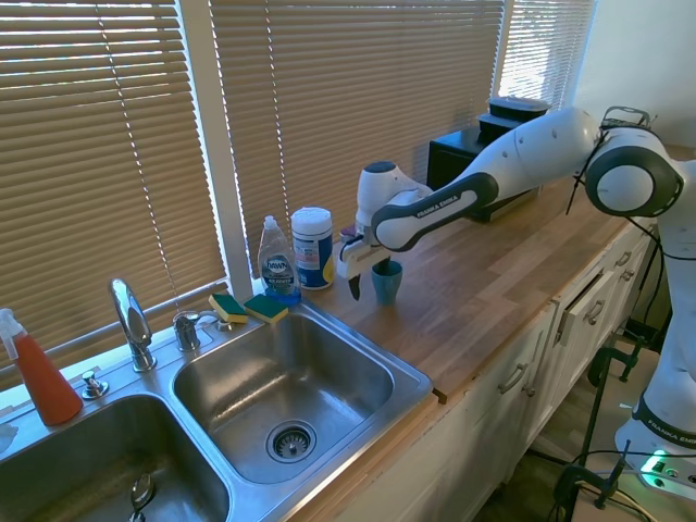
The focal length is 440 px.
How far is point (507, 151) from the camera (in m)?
0.736
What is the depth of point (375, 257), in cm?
104.6
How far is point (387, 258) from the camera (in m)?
1.101
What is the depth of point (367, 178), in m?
0.910
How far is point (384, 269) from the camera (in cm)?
111.6
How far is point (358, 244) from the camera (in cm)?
99.3
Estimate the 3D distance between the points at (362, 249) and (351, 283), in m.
0.113
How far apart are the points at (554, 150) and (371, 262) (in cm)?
47.8
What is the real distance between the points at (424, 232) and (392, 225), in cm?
6.3
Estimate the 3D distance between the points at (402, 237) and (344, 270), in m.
0.206
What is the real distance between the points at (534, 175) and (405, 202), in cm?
23.9
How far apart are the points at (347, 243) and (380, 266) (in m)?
0.181
